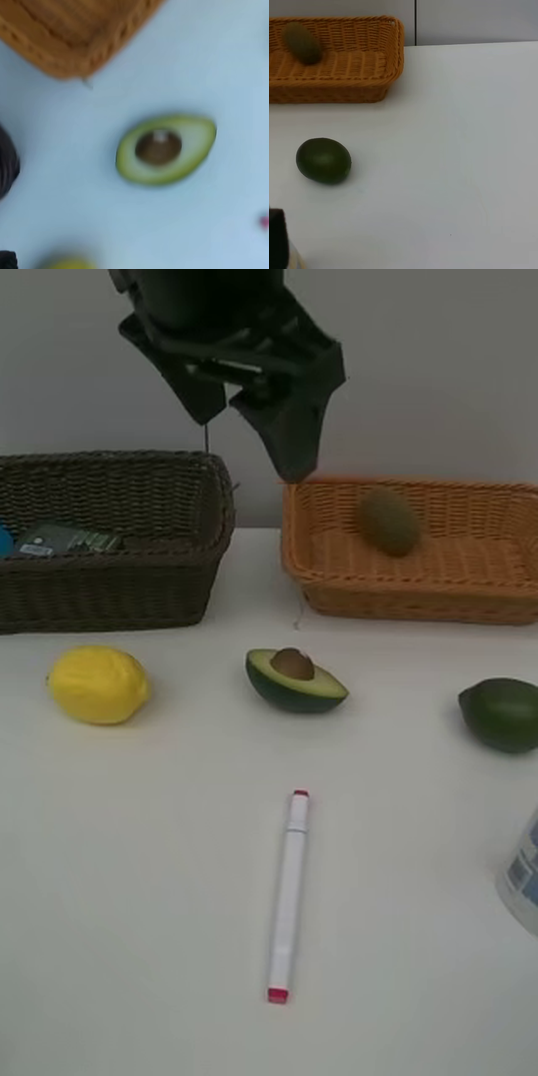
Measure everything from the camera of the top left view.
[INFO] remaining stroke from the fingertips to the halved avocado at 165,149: 0.214 m
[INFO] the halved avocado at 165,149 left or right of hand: Right
